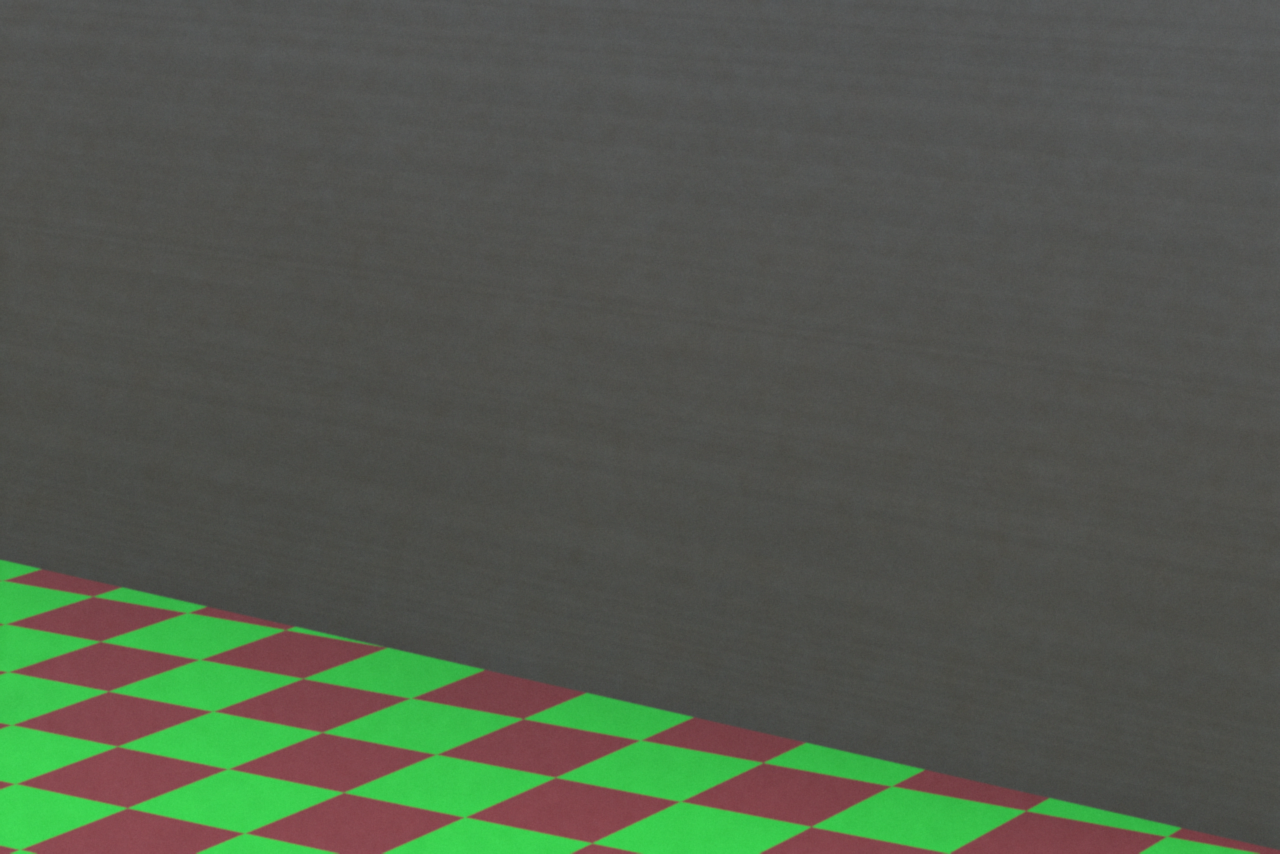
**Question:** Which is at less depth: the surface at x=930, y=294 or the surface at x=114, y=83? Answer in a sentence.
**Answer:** When the surface at x=930, y=294 and the surface at x=114, y=83 are compared by distance to the camera, the closer is the surface at x=930, y=294.

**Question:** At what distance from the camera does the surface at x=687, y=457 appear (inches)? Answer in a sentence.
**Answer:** The surface at x=687, y=457 appears at a camera distance of 16.7 in.

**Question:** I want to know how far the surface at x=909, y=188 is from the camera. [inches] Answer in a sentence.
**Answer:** The surface at x=909, y=188 sits 15.6 in from the camera.

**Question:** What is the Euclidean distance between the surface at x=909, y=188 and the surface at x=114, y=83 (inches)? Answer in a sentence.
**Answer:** The estimated distance from the surface at x=114, y=83 to the surface at x=909, y=188 is 5.1 in.

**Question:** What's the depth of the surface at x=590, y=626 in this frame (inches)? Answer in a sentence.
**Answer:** In camera coordinates, the surface at x=590, y=626 has a depth of 17.2 in.

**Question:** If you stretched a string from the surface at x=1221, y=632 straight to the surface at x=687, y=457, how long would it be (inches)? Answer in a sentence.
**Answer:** The distance from the surface at x=1221, y=632 to the surface at x=687, y=457 is 2.9 in.

